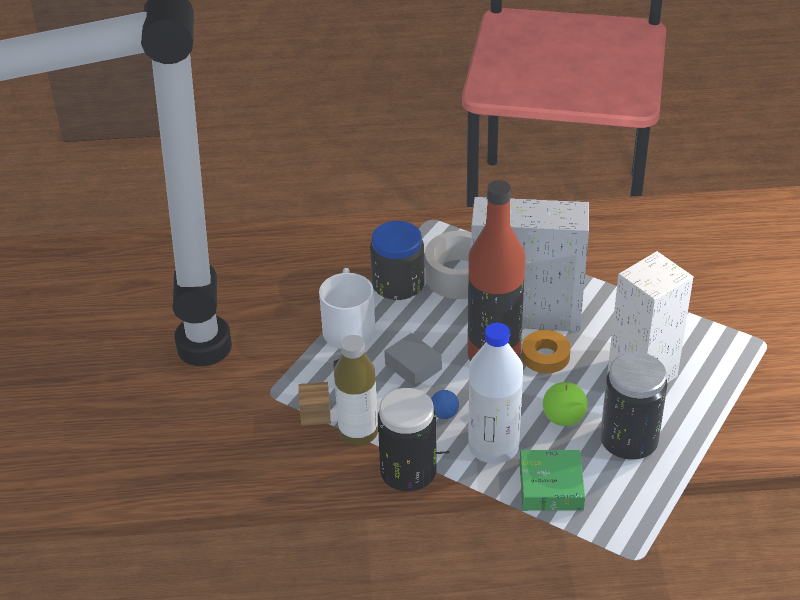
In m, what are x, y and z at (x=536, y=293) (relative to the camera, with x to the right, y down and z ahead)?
(0.194, -0.009, 1.964)

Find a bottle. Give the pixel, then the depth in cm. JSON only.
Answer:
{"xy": [355, 393], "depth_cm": 178.8}

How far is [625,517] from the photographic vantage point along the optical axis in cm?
175.7

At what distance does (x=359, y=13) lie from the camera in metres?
4.235

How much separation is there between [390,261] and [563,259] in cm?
25.8

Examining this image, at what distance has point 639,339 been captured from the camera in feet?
6.043

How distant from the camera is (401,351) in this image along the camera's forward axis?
1946 mm

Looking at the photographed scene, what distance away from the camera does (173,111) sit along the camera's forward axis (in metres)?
1.693

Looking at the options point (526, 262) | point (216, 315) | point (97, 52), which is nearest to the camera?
point (97, 52)

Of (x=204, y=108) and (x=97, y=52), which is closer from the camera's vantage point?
(x=97, y=52)

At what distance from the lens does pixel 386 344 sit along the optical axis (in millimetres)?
1998

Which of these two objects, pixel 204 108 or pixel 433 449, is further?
pixel 204 108

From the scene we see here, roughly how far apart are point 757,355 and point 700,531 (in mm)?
892

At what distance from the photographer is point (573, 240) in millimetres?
1890

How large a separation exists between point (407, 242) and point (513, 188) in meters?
1.610

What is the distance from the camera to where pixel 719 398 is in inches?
74.95

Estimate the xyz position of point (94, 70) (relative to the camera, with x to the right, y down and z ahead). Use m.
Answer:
(-0.803, -0.603, 3.631)

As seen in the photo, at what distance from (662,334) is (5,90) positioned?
8.793ft
